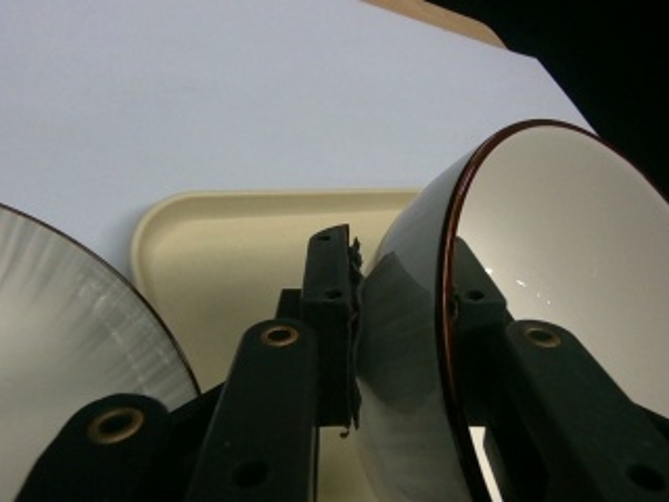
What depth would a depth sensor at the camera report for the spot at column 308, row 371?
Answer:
0.065 m.
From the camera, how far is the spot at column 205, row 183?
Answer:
0.218 m.
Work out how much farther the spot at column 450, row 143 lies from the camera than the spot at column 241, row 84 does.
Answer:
0.094 m.
